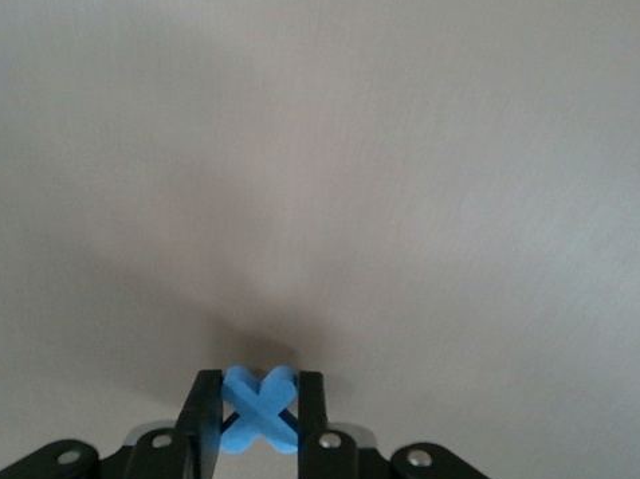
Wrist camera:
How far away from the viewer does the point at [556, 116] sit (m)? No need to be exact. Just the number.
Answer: 0.16
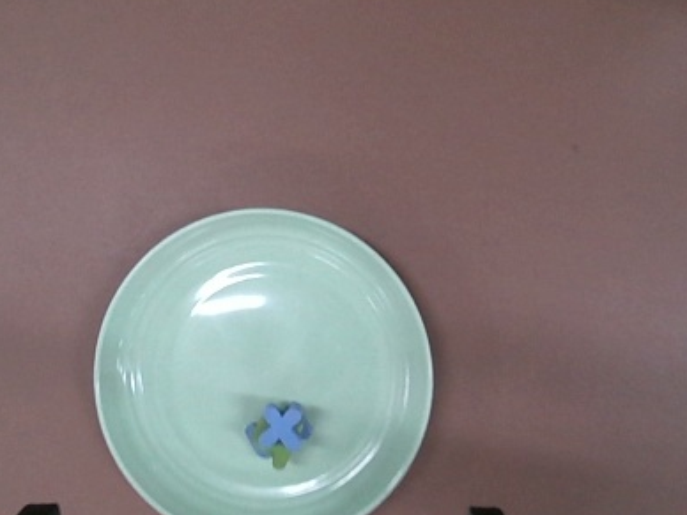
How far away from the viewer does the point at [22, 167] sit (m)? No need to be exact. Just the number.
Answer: 0.43
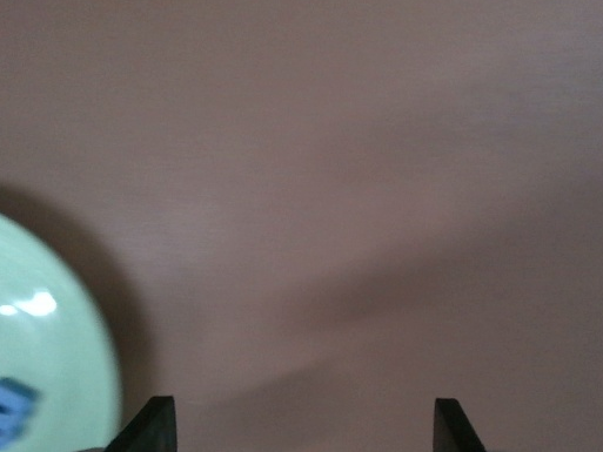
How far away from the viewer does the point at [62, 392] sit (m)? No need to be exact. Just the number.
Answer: 0.25
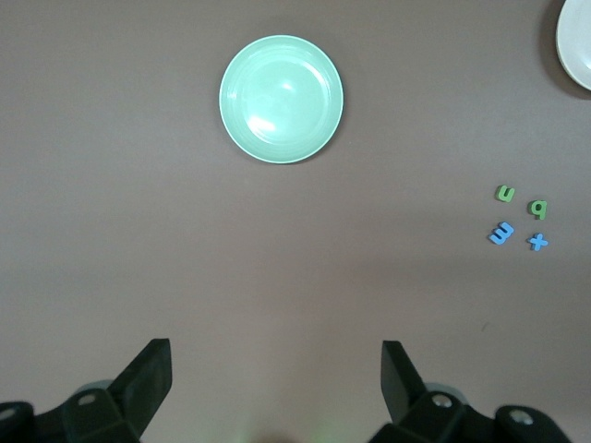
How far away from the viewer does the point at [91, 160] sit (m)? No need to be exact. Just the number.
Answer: 0.63
